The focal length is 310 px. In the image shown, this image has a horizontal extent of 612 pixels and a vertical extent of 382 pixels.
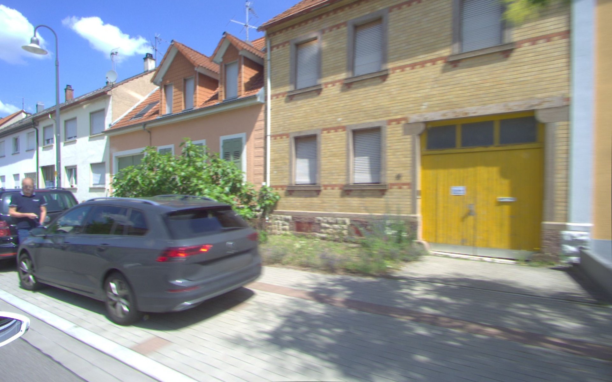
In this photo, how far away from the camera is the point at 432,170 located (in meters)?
8.02

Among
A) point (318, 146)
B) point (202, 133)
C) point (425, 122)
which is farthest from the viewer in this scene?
point (202, 133)

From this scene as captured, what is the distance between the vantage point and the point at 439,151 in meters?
7.90

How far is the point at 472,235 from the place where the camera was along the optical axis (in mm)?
7495

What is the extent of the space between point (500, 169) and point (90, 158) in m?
20.5

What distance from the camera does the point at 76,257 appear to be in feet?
13.6

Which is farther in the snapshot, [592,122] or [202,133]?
[202,133]

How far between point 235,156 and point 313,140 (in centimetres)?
335

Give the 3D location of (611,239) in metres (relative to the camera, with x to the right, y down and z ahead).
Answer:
(5.90, 0.79, 6.06)

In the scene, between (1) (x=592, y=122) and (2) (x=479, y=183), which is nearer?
(1) (x=592, y=122)

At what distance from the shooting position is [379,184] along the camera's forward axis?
28.5 feet

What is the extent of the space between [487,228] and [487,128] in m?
2.25

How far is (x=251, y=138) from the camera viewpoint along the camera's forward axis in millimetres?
11269

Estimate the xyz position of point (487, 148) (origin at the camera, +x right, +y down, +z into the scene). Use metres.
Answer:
(4.23, -1.08, 7.30)

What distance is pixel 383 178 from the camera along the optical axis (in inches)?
337

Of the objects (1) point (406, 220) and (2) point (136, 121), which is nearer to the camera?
(1) point (406, 220)

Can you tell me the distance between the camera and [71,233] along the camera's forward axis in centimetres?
423

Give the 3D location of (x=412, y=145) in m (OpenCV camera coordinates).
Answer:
(2.76, -1.28, 8.10)

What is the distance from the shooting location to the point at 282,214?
10.4 meters

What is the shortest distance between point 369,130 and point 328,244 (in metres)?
3.34

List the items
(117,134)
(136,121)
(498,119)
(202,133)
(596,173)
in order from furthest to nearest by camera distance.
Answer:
(117,134) > (136,121) > (202,133) > (498,119) > (596,173)

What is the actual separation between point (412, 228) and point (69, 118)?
72.5ft

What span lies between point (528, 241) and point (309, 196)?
5743 mm
